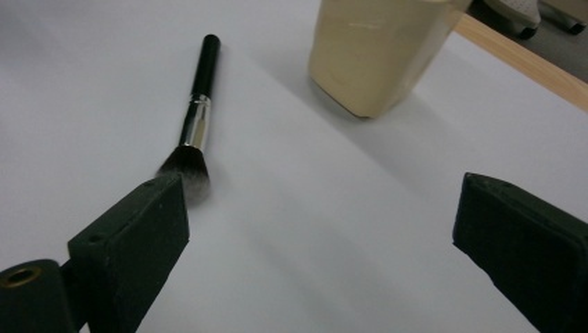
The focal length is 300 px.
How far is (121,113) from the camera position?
22.9cm

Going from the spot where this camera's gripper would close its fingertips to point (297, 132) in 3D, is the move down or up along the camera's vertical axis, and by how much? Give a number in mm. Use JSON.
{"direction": "up", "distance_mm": 34}

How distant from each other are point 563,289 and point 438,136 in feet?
0.72

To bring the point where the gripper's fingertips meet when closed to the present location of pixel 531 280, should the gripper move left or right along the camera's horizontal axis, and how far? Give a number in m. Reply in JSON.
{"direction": "right", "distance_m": 0.046}

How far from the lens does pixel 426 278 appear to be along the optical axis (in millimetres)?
196

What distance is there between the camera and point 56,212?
0.18m

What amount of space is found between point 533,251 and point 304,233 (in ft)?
0.47

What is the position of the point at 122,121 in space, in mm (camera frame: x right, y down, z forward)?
(-128, -34, 225)

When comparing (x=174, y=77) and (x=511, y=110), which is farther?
(x=511, y=110)

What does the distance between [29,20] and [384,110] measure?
0.32 metres

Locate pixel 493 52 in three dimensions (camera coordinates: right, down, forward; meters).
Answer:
(0.251, -0.143, 0.376)

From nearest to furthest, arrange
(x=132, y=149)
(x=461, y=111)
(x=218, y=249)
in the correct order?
(x=218, y=249) → (x=132, y=149) → (x=461, y=111)

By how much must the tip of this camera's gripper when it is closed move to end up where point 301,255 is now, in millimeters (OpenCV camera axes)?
(-4, 51, 80)

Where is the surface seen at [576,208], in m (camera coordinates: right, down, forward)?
(0.229, 0.035, 0.242)

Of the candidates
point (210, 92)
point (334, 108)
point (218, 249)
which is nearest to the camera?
point (218, 249)

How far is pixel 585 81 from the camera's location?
139.9 centimetres

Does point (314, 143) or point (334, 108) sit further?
point (334, 108)

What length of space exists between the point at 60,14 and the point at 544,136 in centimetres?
46.3

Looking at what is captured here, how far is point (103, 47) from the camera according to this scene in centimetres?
26.0

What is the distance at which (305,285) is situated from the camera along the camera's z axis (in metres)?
0.18

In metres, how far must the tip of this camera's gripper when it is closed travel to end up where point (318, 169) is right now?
0.12

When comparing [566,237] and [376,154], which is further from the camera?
[376,154]

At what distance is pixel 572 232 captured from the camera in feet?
0.20

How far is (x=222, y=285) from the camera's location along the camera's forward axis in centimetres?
17.7

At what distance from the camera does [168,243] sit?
8.1cm

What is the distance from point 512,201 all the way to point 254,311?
14.5 cm

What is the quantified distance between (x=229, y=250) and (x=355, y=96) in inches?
5.82
